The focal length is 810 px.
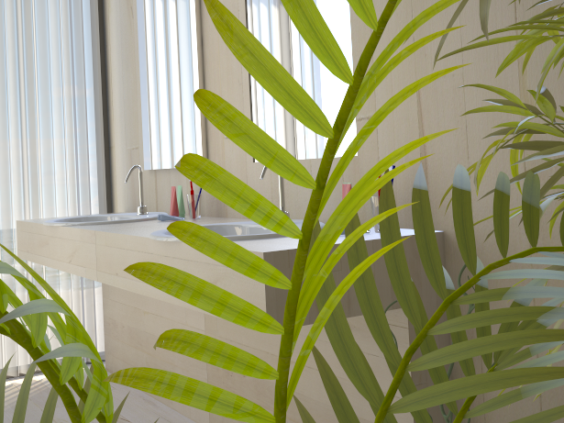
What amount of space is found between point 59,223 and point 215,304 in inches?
116

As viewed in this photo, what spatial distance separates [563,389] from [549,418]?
4.20 feet

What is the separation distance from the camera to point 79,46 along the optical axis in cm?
411

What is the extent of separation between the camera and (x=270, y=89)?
36cm

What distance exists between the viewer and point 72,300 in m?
4.17

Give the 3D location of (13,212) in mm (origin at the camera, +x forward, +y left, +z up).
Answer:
(4023, 1308, -1)

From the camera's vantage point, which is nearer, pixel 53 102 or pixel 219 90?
pixel 219 90

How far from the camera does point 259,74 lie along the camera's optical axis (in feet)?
1.14

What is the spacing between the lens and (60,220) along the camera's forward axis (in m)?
3.55

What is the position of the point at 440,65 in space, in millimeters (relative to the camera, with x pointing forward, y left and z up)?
(2046, -407, 373)

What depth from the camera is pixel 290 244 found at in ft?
6.46

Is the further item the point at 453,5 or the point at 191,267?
the point at 191,267

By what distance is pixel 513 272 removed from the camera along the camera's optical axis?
0.60 meters

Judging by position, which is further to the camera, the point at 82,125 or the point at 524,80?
the point at 82,125

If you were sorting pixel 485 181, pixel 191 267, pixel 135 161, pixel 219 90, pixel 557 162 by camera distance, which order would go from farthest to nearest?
pixel 135 161 → pixel 219 90 → pixel 191 267 → pixel 485 181 → pixel 557 162

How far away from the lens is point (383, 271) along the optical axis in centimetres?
200

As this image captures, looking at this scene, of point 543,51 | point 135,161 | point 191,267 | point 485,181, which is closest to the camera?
point 543,51

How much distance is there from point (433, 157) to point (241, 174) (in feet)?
3.55

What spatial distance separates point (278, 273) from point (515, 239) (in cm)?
153

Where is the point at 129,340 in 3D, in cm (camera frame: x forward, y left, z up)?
(382, 69, -59)

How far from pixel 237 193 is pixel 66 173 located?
3837mm

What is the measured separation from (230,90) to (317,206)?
8.81 feet

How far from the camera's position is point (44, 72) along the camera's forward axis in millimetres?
4025
